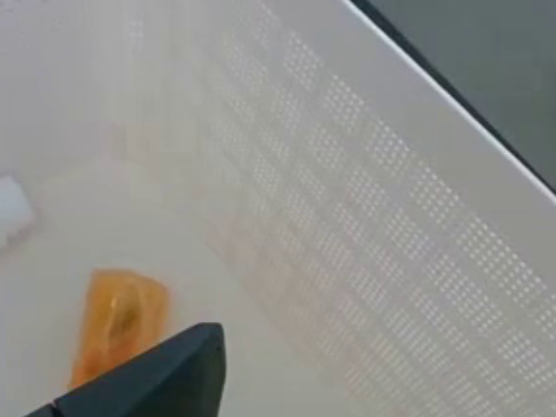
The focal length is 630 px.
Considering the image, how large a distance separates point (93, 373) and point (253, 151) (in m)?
0.142

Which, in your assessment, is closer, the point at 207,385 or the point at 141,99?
the point at 207,385

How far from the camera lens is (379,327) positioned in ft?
0.981

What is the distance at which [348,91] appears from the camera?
24.6 centimetres

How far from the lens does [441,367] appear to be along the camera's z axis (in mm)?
275

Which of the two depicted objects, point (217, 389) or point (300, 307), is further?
point (300, 307)

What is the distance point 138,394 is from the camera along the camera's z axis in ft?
0.258

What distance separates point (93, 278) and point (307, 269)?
12.4cm

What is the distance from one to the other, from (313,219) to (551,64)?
1.918m

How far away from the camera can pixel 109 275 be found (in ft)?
1.199

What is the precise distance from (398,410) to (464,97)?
1616 mm

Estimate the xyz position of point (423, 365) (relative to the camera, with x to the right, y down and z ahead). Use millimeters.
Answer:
(68, 74, 284)

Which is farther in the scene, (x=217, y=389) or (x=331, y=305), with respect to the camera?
(x=331, y=305)

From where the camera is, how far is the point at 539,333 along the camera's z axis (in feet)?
0.722

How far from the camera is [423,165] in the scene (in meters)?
0.230

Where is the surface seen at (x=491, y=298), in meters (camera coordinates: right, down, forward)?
(0.082, 0.035, 0.232)

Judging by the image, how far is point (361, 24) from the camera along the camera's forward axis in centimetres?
22.7

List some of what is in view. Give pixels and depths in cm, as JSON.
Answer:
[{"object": "orange container", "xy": [116, 323], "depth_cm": 34.1}]
